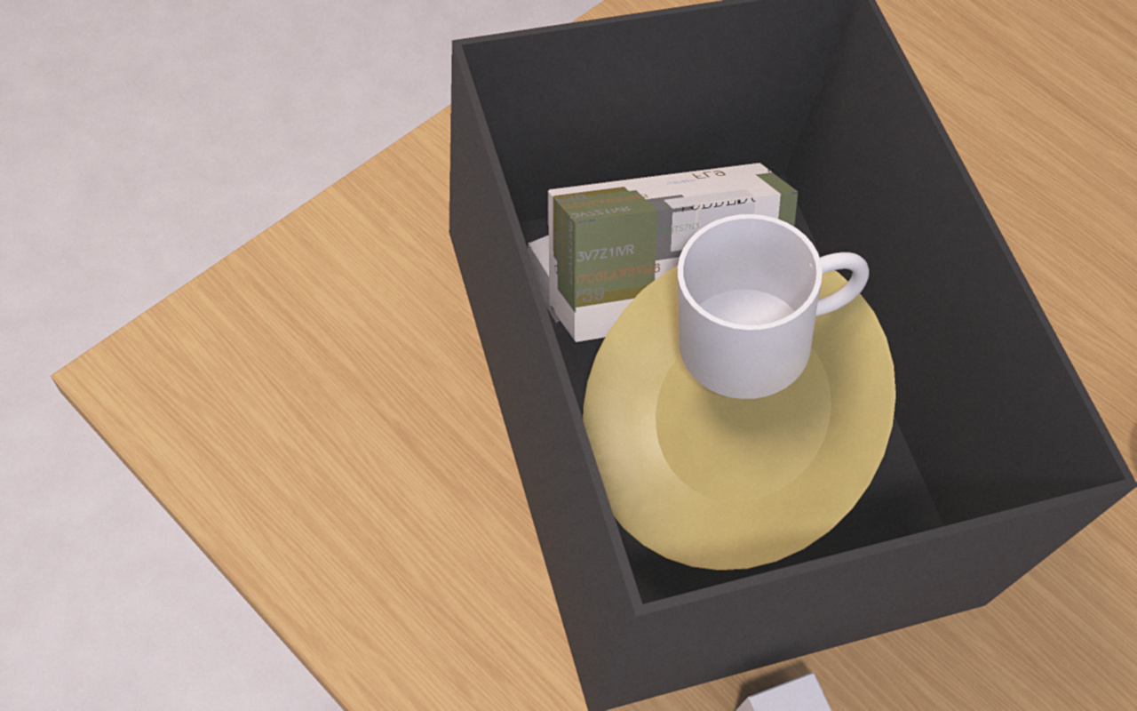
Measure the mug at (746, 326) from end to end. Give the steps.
Actual size: about 11.4 cm
Edges: (717, 392), (792, 227)
Size in pixels = sqrt((792 - 717)^2 + (392 - 227)^2) = 181 px
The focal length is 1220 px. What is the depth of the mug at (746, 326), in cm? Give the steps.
Distance = focal length * actual size / size in pixels = 1220 * 11.4 / 181 = 76.8 cm
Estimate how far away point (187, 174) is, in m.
2.021
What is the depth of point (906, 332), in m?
0.898
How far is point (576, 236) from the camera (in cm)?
83.1
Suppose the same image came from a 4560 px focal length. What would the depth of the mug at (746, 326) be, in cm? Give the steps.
Distance = focal length * actual size / size in pixels = 4560 * 11.4 / 181 = 287.2 cm
